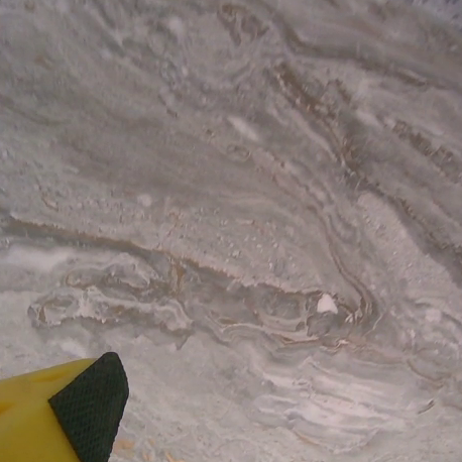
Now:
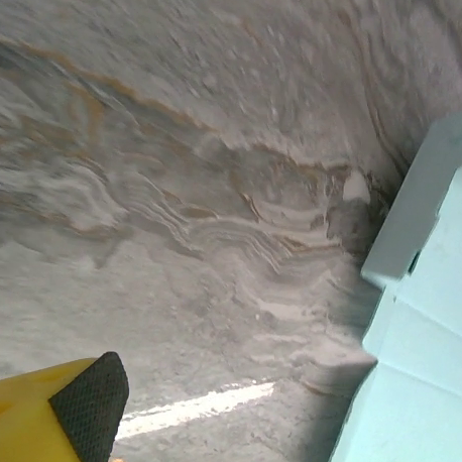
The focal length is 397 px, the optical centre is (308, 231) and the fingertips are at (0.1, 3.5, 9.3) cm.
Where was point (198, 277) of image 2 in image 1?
[228, 357]
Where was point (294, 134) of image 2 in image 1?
[283, 276]
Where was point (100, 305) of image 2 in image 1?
[177, 369]
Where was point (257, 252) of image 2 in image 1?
[262, 344]
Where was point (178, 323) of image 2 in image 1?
[216, 382]
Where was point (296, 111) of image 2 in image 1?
[283, 263]
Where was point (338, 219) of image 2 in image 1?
[314, 324]
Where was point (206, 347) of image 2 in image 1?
[231, 399]
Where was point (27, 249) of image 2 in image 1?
[147, 339]
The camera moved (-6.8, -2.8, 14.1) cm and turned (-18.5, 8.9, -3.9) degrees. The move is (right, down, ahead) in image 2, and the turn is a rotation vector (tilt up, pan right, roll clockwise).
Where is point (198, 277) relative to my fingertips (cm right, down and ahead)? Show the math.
In image 1: (228, 357)
Lens distortion: small
With the camera's turn undone = (228, 357) rotated by (18.5, -8.9, 3.9) degrees = (162, 219)
Disparity in y = 219 - 277 = -58 px
Pixels from centre = 219 - 231 = -12 px
Depth = (focal length * move down - pixels from centre * move ahead) / disparity = (397 * (-2.8) - (-12) * 14.1) / (-58) = (-1111.6 - (-169.2)) / (-58) = -942.4 / (-58) = 16.2 cm
Right of the camera = (x - centre x) * depth / focal length = (198 - 308) * 16.2 / 397 = -4.5 cm
Down from the camera = (y - centre y) * depth / focal length = (277 - 231) * 16.2 / 397 = 1.9 cm
From the fingertips = (right, down, depth) - fingertips = (-4.5, 1.9, 16.2) - (0.1, 3.5, 9.3) = (-4.6, -1.6, 6.9) cm
Would closing now pinch that exact spot? no
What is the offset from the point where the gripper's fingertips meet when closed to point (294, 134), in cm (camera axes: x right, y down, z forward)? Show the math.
In image 1: (283, 276)
Lens distortion: small
With the camera's turn undone = (283, 276) rotated by (18.5, -8.9, 3.9) degrees = (220, 142)
Disparity in x = 220 - 294 = -74 px
Pixels from centre = 220 - 308 = -88 px
Depth = (focal length * move right - pixels from centre * move ahead) / disparity = (397 * (-6.8) - (-88) * 14.1) / (-74) = (-2699.6 - (-1240.8)) / (-74) = -1458.8 / (-74) = 19.7 cm
Right of the camera = (x - centre x) * depth / focal length = (294 - 308) * 19.7 / 397 = -0.7 cm
Down from the camera = (y - centre y) * depth / focal length = (134 - 231) * 19.7 / 397 = -4.8 cm
From the fingertips = (right, down, depth) - fingertips = (-0.7, -4.8, 19.7) - (0.1, 3.5, 9.3) = (-0.8, -8.3, 10.4) cm
Would closing now pinch that exact spot? no
